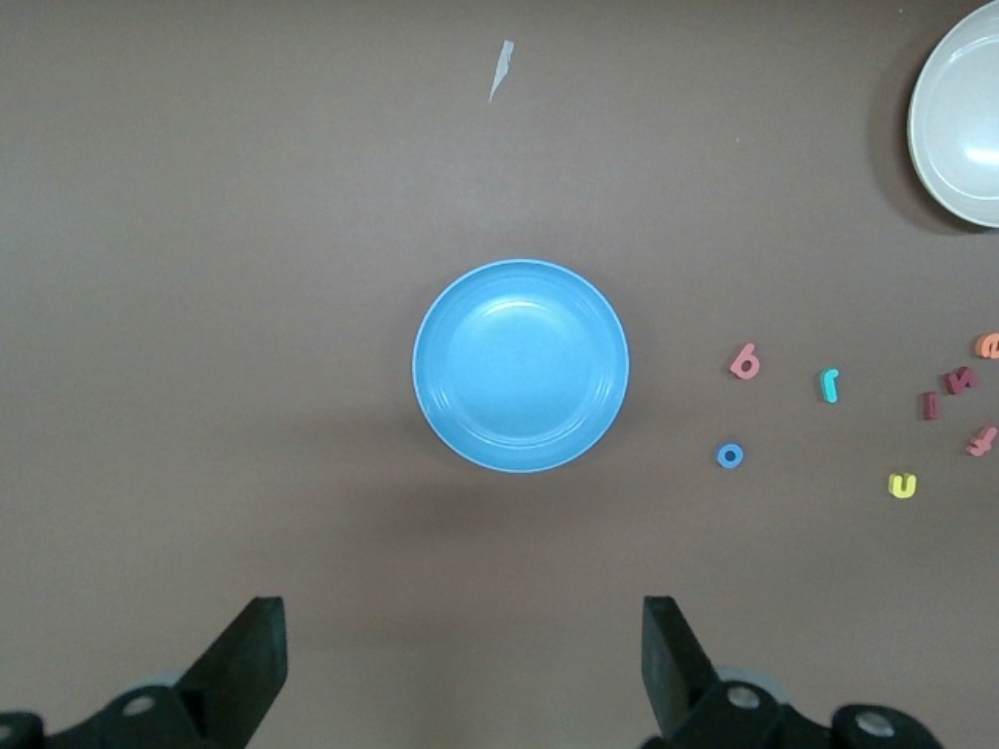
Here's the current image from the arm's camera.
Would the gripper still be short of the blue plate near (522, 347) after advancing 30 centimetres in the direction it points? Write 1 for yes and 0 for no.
1

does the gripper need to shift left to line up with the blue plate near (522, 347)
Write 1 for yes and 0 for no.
0

